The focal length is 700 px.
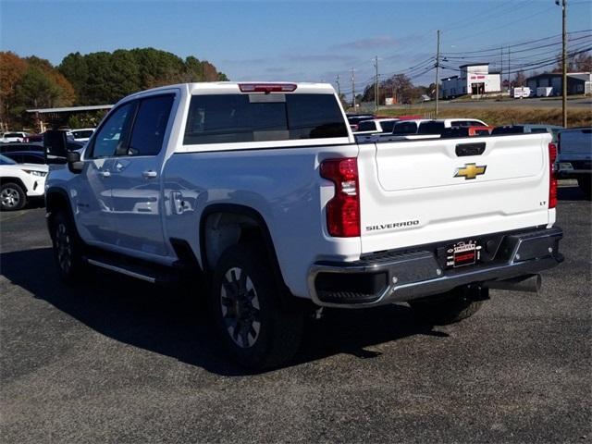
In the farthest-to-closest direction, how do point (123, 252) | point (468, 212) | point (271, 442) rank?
point (123, 252), point (468, 212), point (271, 442)

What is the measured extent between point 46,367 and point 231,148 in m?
2.30

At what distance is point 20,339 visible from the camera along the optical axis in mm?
5992

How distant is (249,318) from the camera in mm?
4875

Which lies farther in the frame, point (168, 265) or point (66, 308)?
point (66, 308)

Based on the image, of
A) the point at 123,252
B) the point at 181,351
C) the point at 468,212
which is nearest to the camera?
the point at 468,212

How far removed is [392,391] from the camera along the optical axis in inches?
174

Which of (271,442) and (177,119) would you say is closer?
(271,442)

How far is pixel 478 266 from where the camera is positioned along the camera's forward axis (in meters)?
4.64

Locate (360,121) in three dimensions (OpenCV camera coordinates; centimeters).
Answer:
(303, -474, 3306)

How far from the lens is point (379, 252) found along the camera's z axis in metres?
4.22

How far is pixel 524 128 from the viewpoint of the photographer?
1750 centimetres

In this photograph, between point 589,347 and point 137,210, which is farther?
point 137,210

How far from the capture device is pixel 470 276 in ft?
14.9

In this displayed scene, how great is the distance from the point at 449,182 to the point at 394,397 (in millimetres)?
1387

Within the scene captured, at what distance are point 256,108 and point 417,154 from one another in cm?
245

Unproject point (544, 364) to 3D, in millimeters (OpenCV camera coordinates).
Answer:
(1698, 977, 4789)

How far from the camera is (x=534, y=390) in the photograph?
4344 mm

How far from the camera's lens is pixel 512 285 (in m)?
4.89

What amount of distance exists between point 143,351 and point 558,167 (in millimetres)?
11403

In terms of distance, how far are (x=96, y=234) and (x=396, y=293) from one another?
413 cm

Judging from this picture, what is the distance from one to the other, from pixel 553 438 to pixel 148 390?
2520 mm

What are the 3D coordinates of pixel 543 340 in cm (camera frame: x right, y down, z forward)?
(188, 90, 531)
